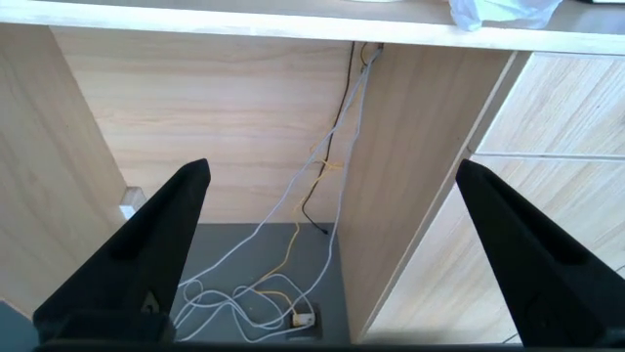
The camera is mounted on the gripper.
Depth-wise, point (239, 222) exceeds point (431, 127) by 81.1 cm.
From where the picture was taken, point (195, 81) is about 87.7 cm away.
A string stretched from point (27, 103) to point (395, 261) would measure 85.3 cm.
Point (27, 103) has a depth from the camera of 71.1 cm.
